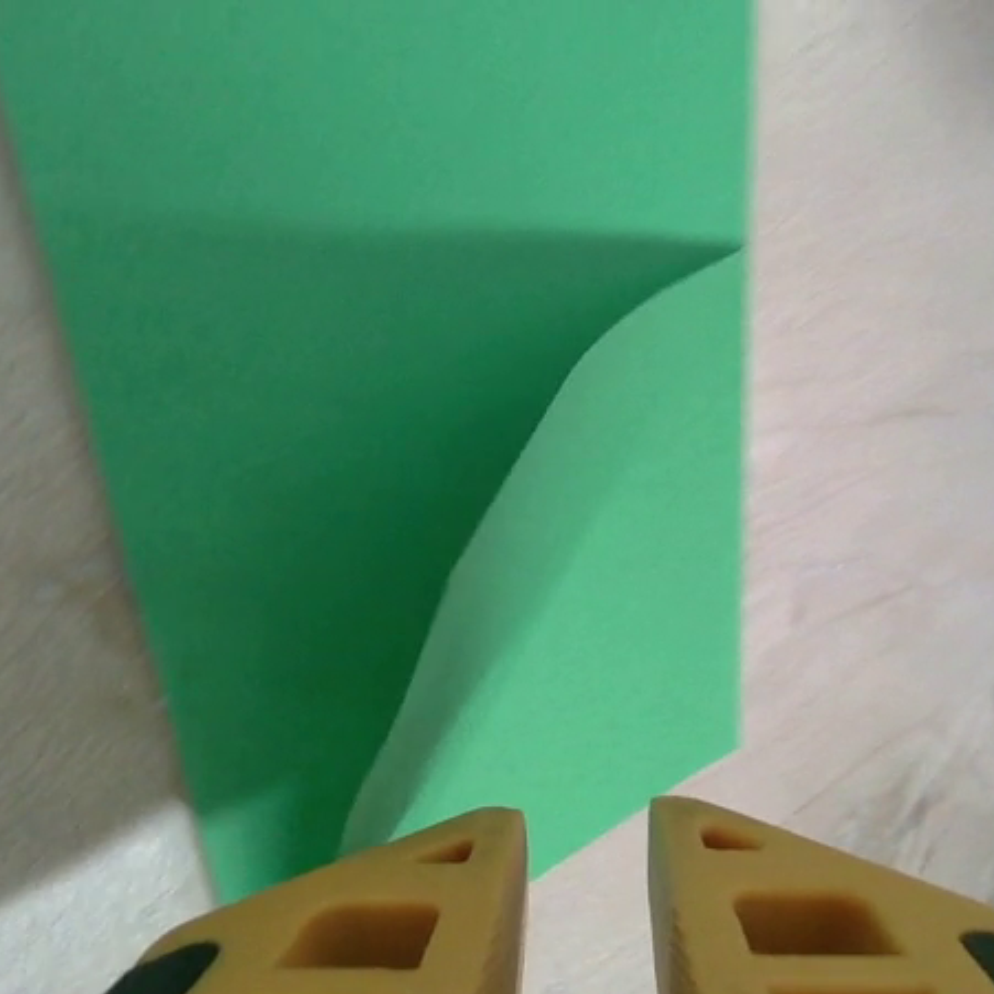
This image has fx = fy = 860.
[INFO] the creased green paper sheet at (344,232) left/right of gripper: left
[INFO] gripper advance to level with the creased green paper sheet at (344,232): 2.7 centimetres
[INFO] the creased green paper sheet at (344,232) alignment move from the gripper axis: 2.6 centimetres to the left and 6.0 centimetres up
